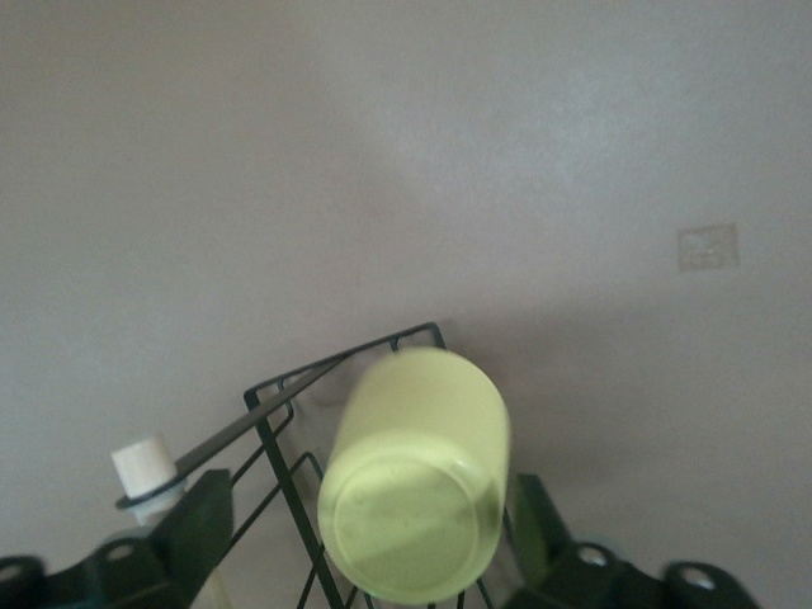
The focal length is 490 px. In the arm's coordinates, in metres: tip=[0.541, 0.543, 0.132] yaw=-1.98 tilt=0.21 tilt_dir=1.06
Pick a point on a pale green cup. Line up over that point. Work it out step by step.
Pale green cup: at (415, 478)
Going straight down, the gripper lands at: (376, 485)
Offset right in the picture ≈ 0.018 m
Offset up in the picture ≈ 0.014 m
Picture right, in the arm's axes = (cos(yaw), sin(yaw)) = (cos(-1.98), sin(-1.98)) = (-0.398, -0.917)
Picture up, in the arm's axes = (-sin(yaw), cos(yaw)) = (0.917, -0.398)
Move = offset right × picture right + offset up × picture up = 0.018 × (-0.398, -0.917) + 0.014 × (0.917, -0.398) = (0.006, -0.022) m
Goal = tip + move = (0.541, 0.543) + (0.006, -0.022) = (0.547, 0.521) m
Distance to move = √(0.006² + (-0.022)²) = 0.023 m
Already lined up (within 0.02 m)? 0.023 ≥ 0.02, so no
